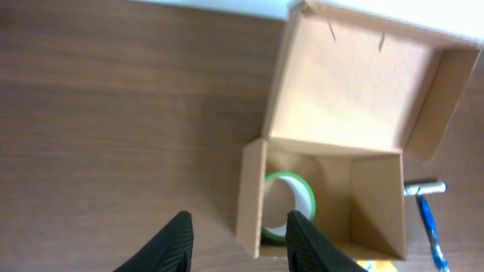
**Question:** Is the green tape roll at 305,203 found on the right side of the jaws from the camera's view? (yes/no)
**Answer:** yes

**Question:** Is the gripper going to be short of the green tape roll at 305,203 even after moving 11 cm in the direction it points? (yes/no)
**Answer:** yes

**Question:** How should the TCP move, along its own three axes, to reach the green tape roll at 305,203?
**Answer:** 8.9 cm right / 16.8 cm down / 20.2 cm forward

